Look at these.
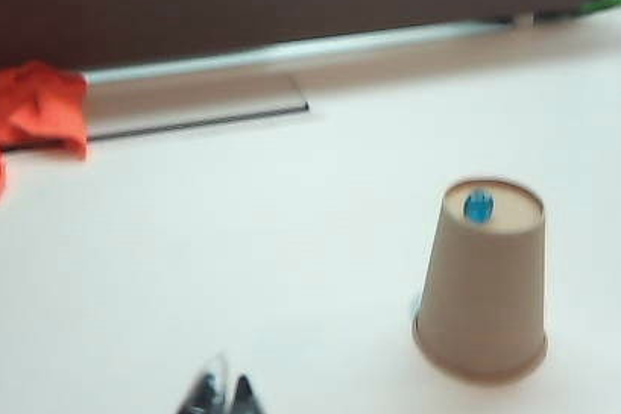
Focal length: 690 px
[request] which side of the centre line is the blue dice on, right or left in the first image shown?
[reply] Right
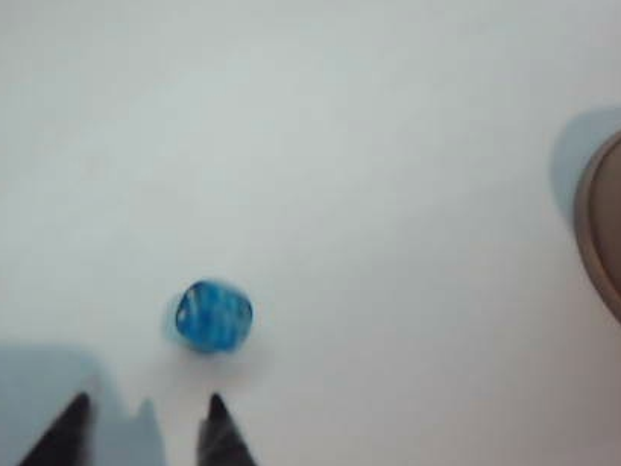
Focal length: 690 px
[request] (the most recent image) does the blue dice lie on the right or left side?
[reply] Left
